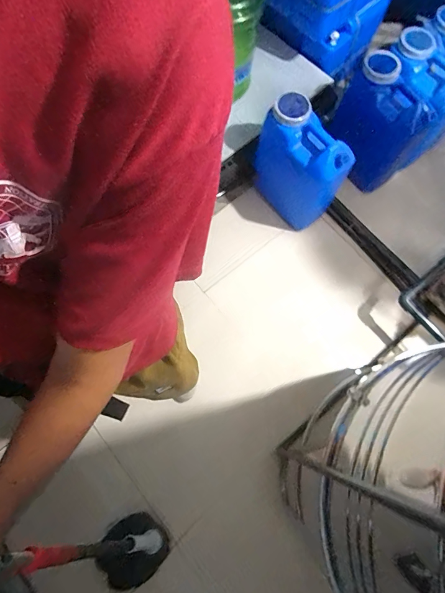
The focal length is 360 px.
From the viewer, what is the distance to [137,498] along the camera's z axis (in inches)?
48.05

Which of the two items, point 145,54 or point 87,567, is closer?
point 145,54

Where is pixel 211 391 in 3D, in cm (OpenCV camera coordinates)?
(-5.1, 42.4, 162.8)

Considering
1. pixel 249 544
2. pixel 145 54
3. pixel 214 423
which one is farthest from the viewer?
pixel 214 423

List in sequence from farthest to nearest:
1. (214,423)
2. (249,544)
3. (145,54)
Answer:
(214,423) → (249,544) → (145,54)

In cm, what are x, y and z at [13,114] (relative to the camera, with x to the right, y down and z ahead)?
(-9.8, -8.5, 17.0)

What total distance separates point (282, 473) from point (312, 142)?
111.2cm

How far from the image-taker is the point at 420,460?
0.78m

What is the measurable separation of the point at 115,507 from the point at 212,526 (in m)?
0.43

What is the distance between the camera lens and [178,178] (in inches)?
8.20

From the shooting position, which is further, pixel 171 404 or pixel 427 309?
pixel 171 404

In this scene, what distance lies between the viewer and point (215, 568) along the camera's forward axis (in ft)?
4.43

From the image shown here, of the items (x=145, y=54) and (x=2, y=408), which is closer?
(x=145, y=54)

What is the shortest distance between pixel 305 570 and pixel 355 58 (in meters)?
2.00

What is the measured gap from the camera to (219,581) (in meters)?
1.33

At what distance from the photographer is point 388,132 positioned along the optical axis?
1.35 meters

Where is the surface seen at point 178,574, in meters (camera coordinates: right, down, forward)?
(-0.162, 1.031, 1.349)

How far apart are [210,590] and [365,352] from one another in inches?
41.09

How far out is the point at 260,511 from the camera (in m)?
1.37

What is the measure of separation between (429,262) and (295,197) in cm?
83.1

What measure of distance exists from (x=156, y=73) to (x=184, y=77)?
14 mm

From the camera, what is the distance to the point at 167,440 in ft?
5.05

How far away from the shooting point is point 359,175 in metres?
1.56
